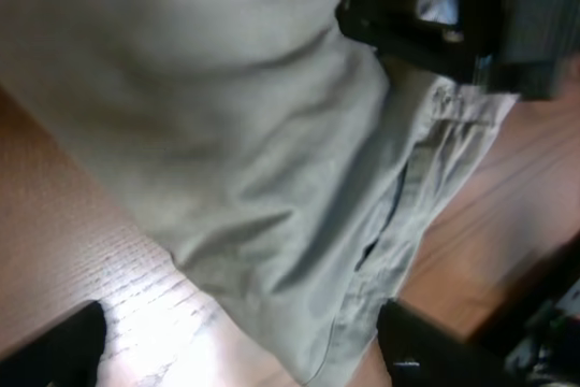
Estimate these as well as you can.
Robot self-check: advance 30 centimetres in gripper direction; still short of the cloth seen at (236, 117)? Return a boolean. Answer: false
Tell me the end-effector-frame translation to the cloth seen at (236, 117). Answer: 0.3 centimetres to the left, 2.2 centimetres up, 13.2 centimetres forward
